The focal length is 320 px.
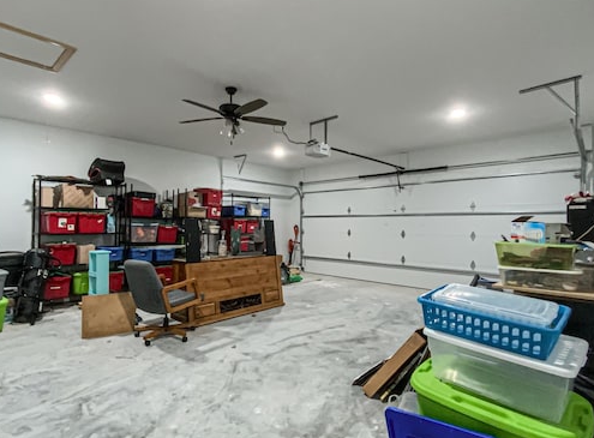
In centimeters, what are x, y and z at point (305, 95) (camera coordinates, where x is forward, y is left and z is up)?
(389, -9, 147)

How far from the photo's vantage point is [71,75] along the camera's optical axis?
325 cm

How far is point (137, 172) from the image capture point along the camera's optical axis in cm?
583

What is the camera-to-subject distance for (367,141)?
608 cm

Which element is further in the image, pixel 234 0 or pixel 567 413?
pixel 234 0

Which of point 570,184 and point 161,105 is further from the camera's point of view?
point 570,184

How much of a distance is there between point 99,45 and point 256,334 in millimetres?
3188

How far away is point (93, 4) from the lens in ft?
7.38

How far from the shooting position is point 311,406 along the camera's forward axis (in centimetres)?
220

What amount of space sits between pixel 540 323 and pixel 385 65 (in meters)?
2.86

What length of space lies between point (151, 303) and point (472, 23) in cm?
368

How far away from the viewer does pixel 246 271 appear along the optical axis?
14.7ft

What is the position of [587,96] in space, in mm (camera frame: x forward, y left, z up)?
(4002, -3390, 1428)

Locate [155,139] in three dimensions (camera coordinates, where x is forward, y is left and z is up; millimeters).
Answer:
(5745, 2584, 1428)

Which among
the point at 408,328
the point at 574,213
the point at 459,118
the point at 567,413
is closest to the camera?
the point at 567,413

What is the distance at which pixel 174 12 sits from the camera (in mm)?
2350

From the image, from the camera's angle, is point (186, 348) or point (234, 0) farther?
point (186, 348)

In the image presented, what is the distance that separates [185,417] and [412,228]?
233 inches

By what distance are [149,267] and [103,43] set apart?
2.00 metres

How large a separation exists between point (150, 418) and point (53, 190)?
4.11 m

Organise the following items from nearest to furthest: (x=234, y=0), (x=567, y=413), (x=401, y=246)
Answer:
1. (x=567, y=413)
2. (x=234, y=0)
3. (x=401, y=246)

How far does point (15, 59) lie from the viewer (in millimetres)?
2874

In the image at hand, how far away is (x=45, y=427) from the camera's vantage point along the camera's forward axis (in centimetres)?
187
